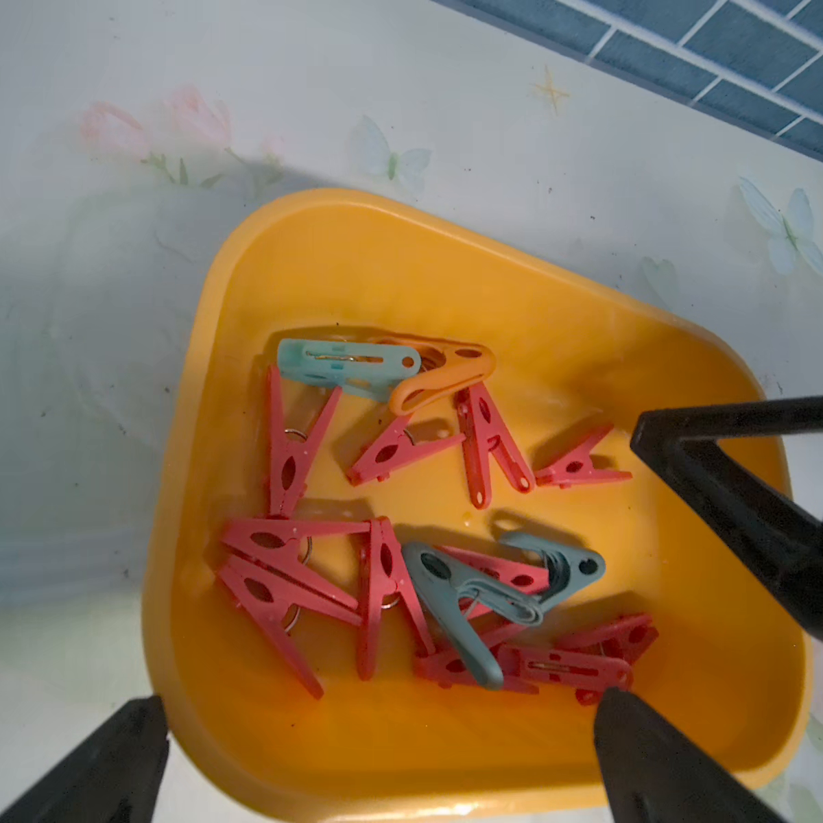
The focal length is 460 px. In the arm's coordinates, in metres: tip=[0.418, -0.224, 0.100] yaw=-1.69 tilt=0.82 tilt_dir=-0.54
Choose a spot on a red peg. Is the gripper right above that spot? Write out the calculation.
Red peg: pixel (291, 455)
Spot straight below the gripper: (295, 649)
Error right in the image ≈ -0.004 m
Error up in the image ≈ 0.064 m
Image right, in the arm's axes = (cos(yaw), sin(yaw)) = (cos(-1.69), sin(-1.69)) = (-0.119, -0.993)
Image up, in the arm's axes = (-sin(yaw), cos(yaw)) = (0.993, -0.119)
Move = error right × image right + error up × image up = -0.004 × (-0.119, -0.993) + 0.064 × (0.993, -0.119) = (0.064, -0.004) m
Goal = tip + move = (0.418, -0.224) + (0.064, -0.004) = (0.482, -0.228) m
Distance to move = √(0.064² + (-0.004)²) = 0.064 m
Lined up (within 0.02 m)? 0.064 ≥ 0.02, so no
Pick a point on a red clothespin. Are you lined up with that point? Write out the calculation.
Red clothespin: pixel (483, 426)
Spot straight below the gripper: (295, 649)
Error right in the image ≈ 0.081 m
Error up in the image ≈ 0.082 m
Image right, in the arm's axes = (cos(yaw), sin(yaw)) = (cos(-1.69), sin(-1.69)) = (-0.119, -0.993)
Image up, in the arm's axes = (-sin(yaw), cos(yaw)) = (0.993, -0.119)
Move = error right × image right + error up × image up = 0.081 × (-0.119, -0.993) + 0.082 × (0.993, -0.119) = (0.072, -0.090) m
Goal = tip + move = (0.418, -0.224) + (0.072, -0.090) = (0.490, -0.314) m
Distance to move = √(0.072² + (-0.090)²) = 0.115 m
Lined up (within 0.02 m)? 0.115 ≥ 0.02, so no
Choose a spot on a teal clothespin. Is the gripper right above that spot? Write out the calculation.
Teal clothespin: pixel (364, 370)
Spot straight below the gripper: (295, 649)
Error right in the image ≈ 0.023 m
Error up in the image ≈ 0.098 m
Image right, in the arm's axes = (cos(yaw), sin(yaw)) = (cos(-1.69), sin(-1.69)) = (-0.119, -0.993)
Image up, in the arm's axes = (-sin(yaw), cos(yaw)) = (0.993, -0.119)
Move = error right × image right + error up × image up = 0.023 × (-0.119, -0.993) + 0.098 × (0.993, -0.119) = (0.095, -0.035) m
Goal = tip + move = (0.418, -0.224) + (0.095, -0.035) = (0.513, -0.259) m
Distance to move = √(0.095² + (-0.035)²) = 0.101 m
Lined up (within 0.02 m)? 0.101 ≥ 0.02, so no
